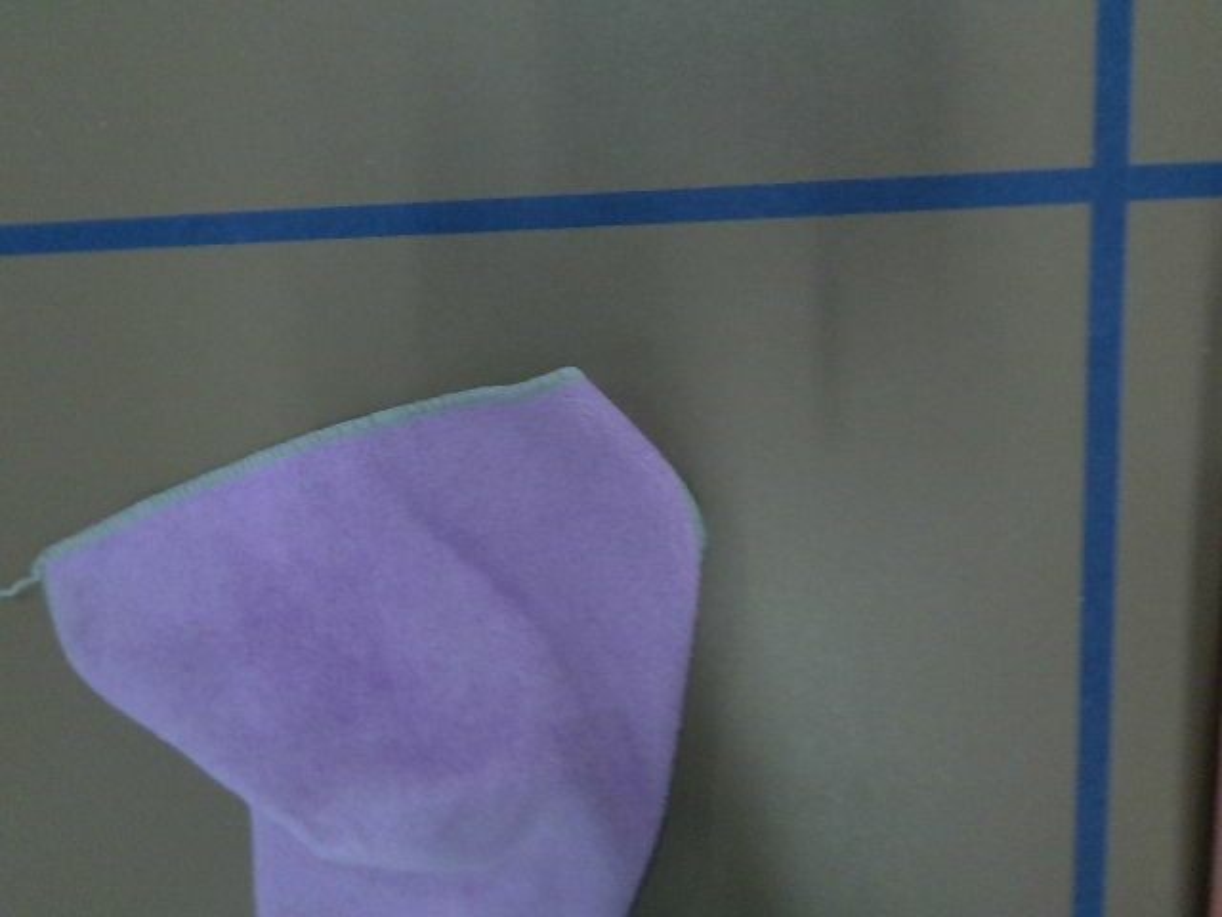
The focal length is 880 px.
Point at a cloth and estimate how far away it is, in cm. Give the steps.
Pixel: (409, 621)
Edge pixels: (194, 760), (695, 603)
Span in the image = √((695 − 194)² + (760 − 603)²) = 525 px
True span ≈ 16.5 cm
Depth = focal length × true span ÷ span in the image = 880 × 16.5 ÷ 525 = 27.7 cm
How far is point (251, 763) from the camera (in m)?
0.273
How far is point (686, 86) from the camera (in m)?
0.264
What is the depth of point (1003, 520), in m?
0.270
